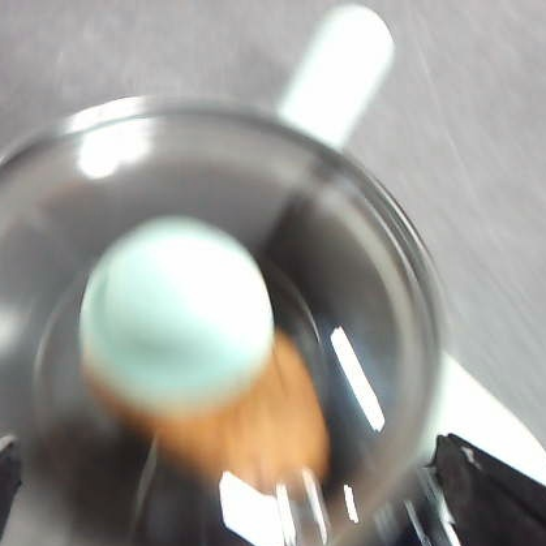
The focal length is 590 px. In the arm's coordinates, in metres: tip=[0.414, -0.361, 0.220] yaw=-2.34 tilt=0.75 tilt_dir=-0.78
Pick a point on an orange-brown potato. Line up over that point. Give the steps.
Orange-brown potato: at (265, 422)
Spot straight below the gripper: (232, 486)
Error right in the picture ≈ 0.010 m
Error up in the picture ≈ 0.017 m
Picture right, in the arm's axes = (cos(yaw), sin(yaw)) = (cos(-2.34), sin(-2.34)) = (-0.696, -0.718)
Picture up, in the arm's axes = (-sin(yaw), cos(yaw)) = (0.718, -0.696)
Move = error right × picture right + error up × picture up = 0.010 × (-0.696, -0.718) + 0.017 × (0.718, -0.696) = (0.005, -0.019) m
Target = tip + move = (0.414, -0.361) + (0.005, -0.019) = (0.419, -0.380) m
Length of the move = √(0.005² + (-0.019)²) = 0.01965 m
Already lined up (within 0.02 m)? 0.01965 < 0.02, so yes
